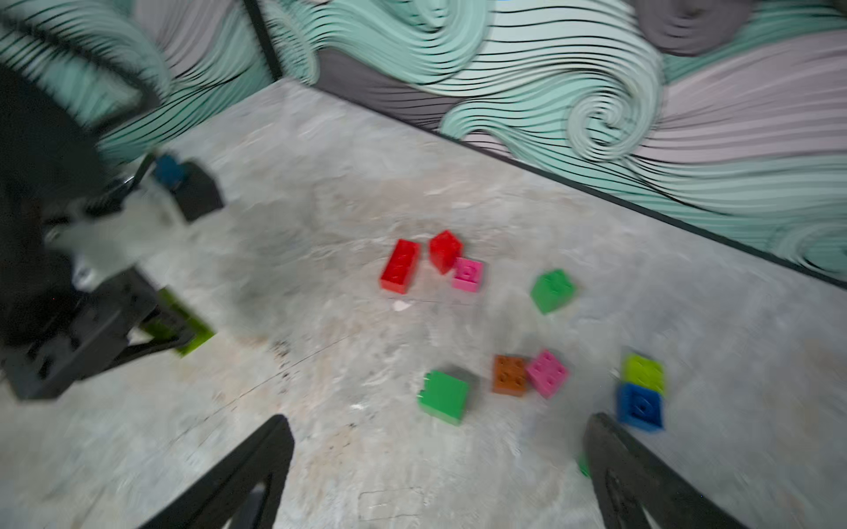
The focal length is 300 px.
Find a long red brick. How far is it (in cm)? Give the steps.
Position in the image: (400, 266)
Edges: (391, 291), (409, 241)
Size in the image = sqrt((409 - 391)^2 + (291 - 241)^2) = 53 px
Actual size: about 6.7 cm
Distance from the camera = focal length * actual size / size in the image = 300 * 6.7 / 53 = 37.9 cm
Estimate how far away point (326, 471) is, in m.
0.268
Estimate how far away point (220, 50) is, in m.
0.631
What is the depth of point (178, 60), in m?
0.579
